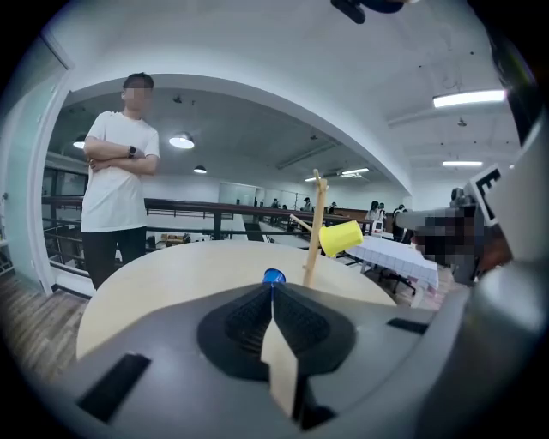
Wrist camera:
### Depth reading at the surface at <302, 140>?
3.86 m

### What's the z-distance of the surface at <364, 129> from the camera?
1.71 m

### Looking at this photo, is the surface at <354, 172> or the surface at <250, 113> farther from where the picture was taken?
The surface at <354, 172>

